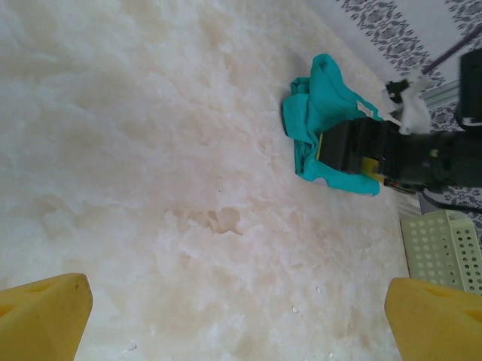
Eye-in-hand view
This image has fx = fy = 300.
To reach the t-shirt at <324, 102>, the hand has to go right.
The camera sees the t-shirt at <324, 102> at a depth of 37.7 centimetres.
